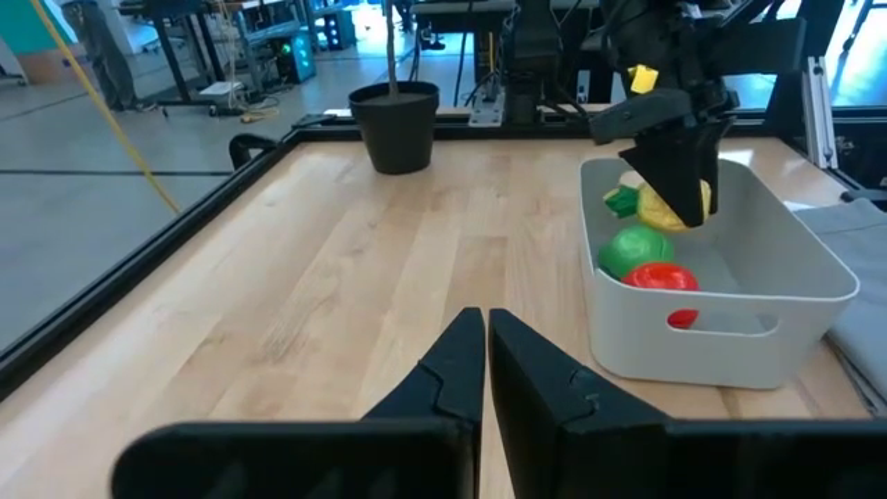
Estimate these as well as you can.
- which of the pale rounded-corner container and the dark round pot does the camera see from farther away
- the dark round pot
